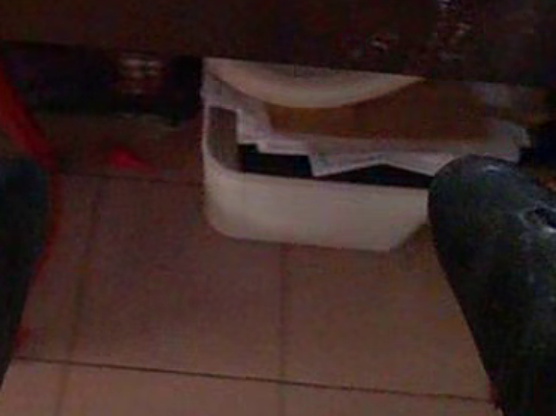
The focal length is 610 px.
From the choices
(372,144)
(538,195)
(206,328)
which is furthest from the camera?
(206,328)

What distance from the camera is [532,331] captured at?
0.251ft

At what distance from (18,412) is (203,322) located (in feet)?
0.827

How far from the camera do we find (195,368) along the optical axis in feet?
2.598

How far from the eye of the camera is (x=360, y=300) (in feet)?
2.829

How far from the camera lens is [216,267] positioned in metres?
0.847

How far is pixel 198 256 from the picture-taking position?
0.847m

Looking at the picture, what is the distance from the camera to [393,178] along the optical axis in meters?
0.672

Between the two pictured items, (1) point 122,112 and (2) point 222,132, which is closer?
(2) point 222,132

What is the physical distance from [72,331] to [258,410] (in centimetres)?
25.7

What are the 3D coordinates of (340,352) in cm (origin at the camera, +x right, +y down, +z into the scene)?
(7.8, 18.6, 82.9)

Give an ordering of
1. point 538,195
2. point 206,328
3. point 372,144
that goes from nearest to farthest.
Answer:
point 538,195
point 372,144
point 206,328

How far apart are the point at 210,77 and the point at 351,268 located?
35.7 centimetres

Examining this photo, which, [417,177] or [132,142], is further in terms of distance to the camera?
[132,142]

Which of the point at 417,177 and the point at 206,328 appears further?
the point at 206,328

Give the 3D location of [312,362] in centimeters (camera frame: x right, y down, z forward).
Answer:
(4.1, 19.8, 81.8)

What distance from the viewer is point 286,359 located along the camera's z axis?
815 mm

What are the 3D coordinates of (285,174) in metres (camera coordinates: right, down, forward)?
(0.006, -0.038, 0.675)

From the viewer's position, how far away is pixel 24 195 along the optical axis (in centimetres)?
8.5

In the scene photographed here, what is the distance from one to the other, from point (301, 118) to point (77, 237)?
37.7 centimetres

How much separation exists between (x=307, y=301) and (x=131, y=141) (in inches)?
13.63

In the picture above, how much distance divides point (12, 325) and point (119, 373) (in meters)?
0.734

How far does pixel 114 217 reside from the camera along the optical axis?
33.26 inches
